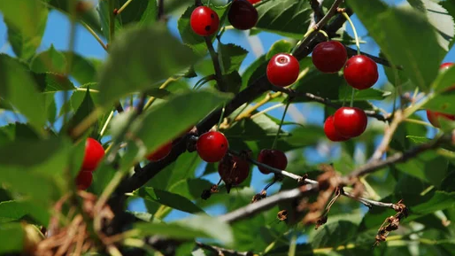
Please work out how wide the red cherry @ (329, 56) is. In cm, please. 2.0cm
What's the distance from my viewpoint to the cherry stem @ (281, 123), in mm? 575mm
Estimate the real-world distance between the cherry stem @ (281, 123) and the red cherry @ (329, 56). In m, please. 0.079m
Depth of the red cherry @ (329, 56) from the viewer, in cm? 51.2cm
